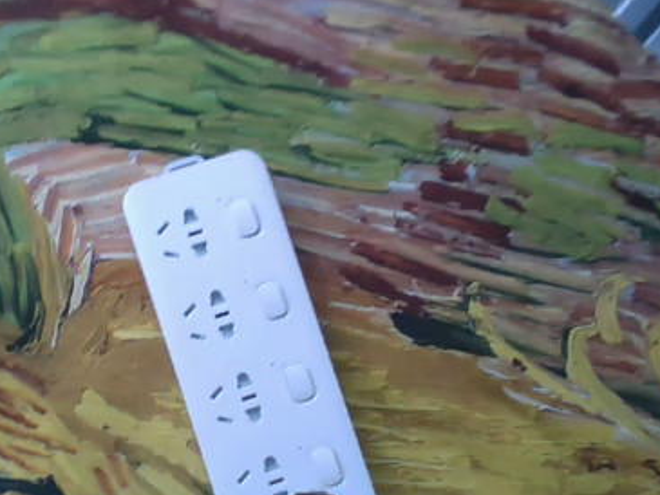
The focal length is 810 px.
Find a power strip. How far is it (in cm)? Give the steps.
Position in the image: (205, 217)
Opposite edges: (175, 368), (316, 322)
Apparent size = sqrt((316 - 175)^2 + (368 - 322)^2) = 148 px
Real size ≈ 7.0 cm
Depth = focal length * real size / apparent size = 810 * 7.0 / 148 = 38.3 cm
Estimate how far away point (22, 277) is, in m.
0.413
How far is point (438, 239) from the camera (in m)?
0.421
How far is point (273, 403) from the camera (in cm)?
38.4
